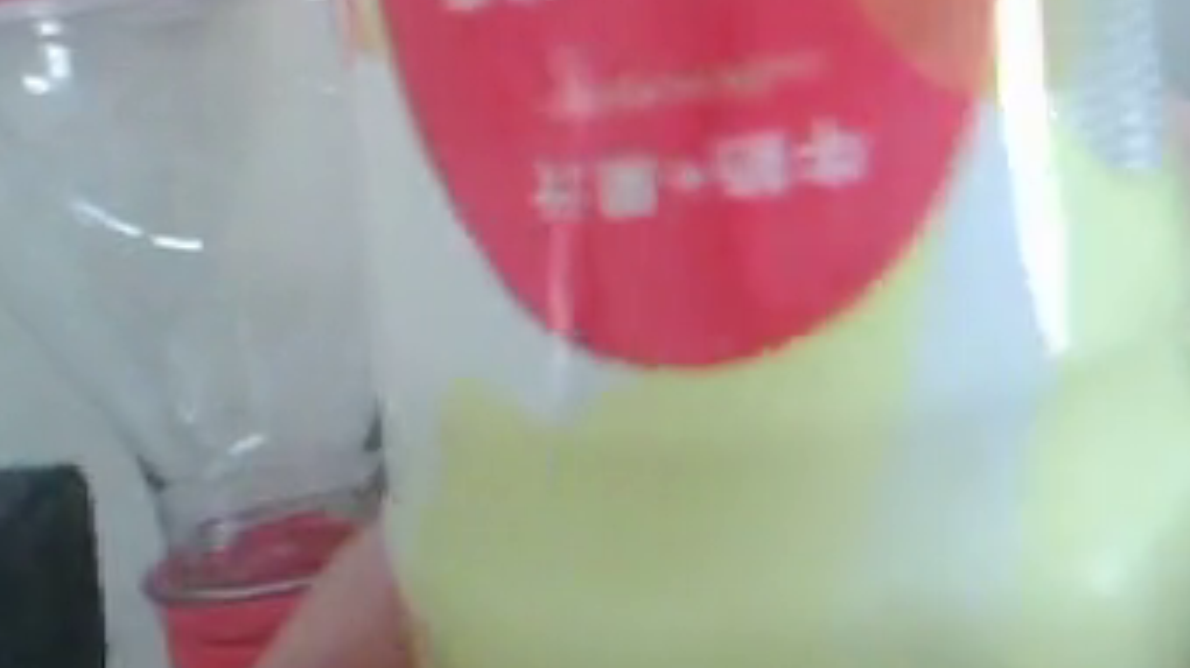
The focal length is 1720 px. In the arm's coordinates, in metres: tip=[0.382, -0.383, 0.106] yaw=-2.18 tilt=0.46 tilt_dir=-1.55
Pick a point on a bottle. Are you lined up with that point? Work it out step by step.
Bottle: at (96, 5)
Going straight down, the gripper lands at: (732, 605)
Gap right in the image ≈ -0.037 m
Gap up in the image ≈ 0.041 m
Image right, in the arm's axes = (cos(yaw), sin(yaw)) = (cos(-2.18), sin(-2.18)) = (-0.572, -0.820)
Image up, in the arm's axes = (-sin(yaw), cos(yaw)) = (0.820, -0.572)
Move = gap right * image right + gap up * image up = -0.037 * (-0.572, -0.820) + 0.041 * (0.820, -0.572) = (0.055, 0.007) m
Goal = tip + move = (0.382, -0.383) + (0.055, 0.007) = (0.437, -0.376) m
Length of the move = sqrt(0.055^2 + 0.007^2) = 0.055 m
Lined up (within 0.02 m)? 0.055 >= 0.02, so no
